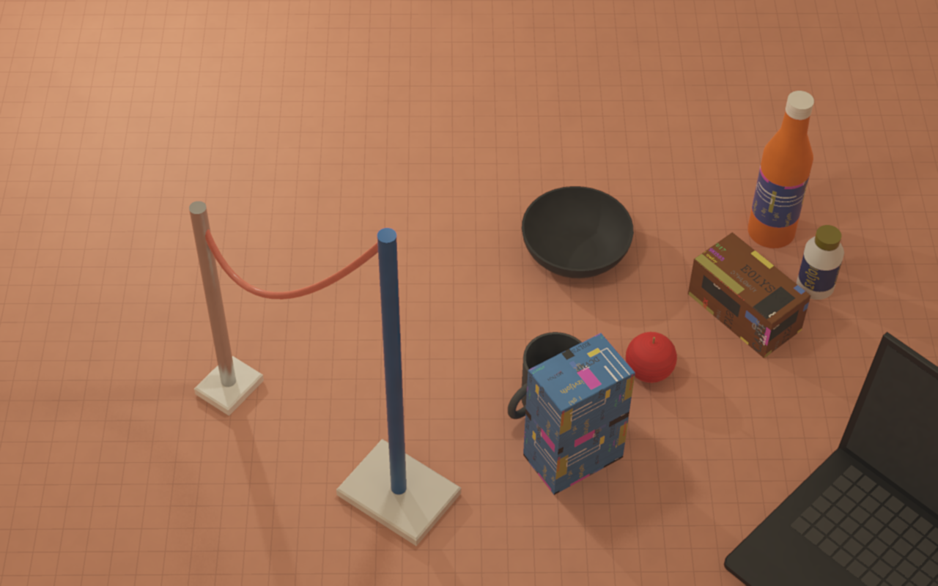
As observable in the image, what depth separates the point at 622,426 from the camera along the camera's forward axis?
1.866m

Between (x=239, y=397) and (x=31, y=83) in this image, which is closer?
(x=239, y=397)

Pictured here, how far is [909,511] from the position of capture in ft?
6.120

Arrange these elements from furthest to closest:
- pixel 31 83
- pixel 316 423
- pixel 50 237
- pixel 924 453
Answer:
pixel 31 83, pixel 50 237, pixel 316 423, pixel 924 453

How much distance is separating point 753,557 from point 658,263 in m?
0.429

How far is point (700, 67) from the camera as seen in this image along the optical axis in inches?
91.32

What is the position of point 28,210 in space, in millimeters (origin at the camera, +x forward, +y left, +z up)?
(2148, 559, 105)

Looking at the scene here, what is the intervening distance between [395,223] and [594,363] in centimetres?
44.0

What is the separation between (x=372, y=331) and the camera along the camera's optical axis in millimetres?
2032

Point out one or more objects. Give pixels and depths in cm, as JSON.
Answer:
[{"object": "box", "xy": [577, 412], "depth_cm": 178.3}, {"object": "bowl", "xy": [577, 231], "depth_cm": 212.7}]

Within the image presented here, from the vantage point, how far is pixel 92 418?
6.399 ft

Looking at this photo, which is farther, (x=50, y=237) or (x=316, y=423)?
(x=50, y=237)

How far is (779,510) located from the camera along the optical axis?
73.49 inches

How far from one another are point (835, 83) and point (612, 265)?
48.1 cm

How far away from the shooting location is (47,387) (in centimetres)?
197.7

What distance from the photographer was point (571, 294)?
2.069 metres

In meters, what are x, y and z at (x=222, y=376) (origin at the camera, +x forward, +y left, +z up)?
(1.947, 0.284, -0.097)

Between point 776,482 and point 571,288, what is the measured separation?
1.160 feet
